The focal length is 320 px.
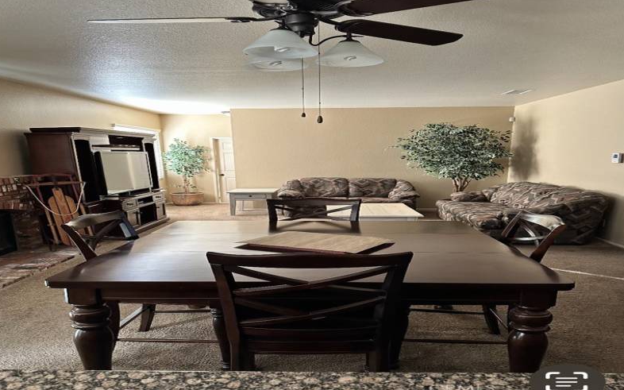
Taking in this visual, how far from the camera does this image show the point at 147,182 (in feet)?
18.9

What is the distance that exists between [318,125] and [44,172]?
182 inches

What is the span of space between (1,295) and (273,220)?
8.65ft

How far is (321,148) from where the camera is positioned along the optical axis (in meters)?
6.86

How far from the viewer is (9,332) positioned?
7.47ft

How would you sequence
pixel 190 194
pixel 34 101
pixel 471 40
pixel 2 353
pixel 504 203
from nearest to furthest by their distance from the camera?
pixel 2 353 < pixel 471 40 < pixel 34 101 < pixel 504 203 < pixel 190 194

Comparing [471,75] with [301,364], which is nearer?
[301,364]

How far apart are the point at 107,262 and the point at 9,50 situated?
2732 mm

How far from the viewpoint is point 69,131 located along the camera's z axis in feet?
14.0

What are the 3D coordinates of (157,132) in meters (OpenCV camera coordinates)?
(-3.72, -1.51, 7.79)

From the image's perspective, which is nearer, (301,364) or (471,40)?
(301,364)

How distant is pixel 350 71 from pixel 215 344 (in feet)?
9.79

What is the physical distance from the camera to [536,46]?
2747 millimetres

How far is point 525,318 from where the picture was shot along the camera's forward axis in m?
1.28

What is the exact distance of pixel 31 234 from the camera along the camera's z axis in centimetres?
437

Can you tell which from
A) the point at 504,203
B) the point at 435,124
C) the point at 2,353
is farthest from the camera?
the point at 435,124

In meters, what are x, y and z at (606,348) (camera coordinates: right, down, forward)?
(1.85, 0.96, 2.03)

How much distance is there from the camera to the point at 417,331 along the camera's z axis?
2.25m

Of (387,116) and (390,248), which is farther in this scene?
(387,116)

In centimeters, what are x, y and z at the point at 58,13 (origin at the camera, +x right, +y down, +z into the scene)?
(-164, -117, 209)

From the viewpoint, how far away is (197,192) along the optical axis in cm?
808

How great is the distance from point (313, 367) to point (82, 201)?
4189mm

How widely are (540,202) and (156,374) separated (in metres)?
5.12
